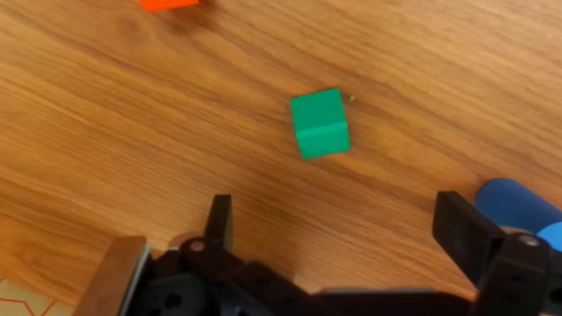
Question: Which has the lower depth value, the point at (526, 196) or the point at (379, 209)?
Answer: The point at (526, 196)

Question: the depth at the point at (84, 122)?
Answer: 10.0 inches

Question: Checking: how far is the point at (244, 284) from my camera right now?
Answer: 3.5 inches

